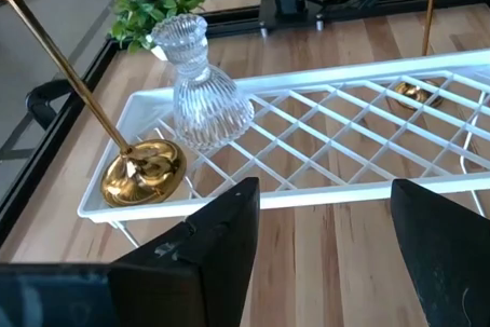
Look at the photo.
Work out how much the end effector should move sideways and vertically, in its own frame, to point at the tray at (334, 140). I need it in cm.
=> The alignment correction needed for the tray at (334, 140) in the end effector's frame is 2.2 centimetres right and 4.6 centimetres down.
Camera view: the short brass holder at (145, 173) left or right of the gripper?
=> Easy: left.
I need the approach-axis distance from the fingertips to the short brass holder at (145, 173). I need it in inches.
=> Approximately 5.6 inches.
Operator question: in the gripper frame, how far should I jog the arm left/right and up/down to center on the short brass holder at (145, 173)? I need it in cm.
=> The gripper should go 12.4 centimetres left and 5.8 centimetres down.
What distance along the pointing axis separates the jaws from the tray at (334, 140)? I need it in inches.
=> 7.2 inches more.
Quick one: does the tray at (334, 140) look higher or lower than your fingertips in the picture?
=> The tray at (334, 140) is higher in the picture.
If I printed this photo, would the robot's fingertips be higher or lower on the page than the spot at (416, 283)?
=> The robot's fingertips are higher in the photo.
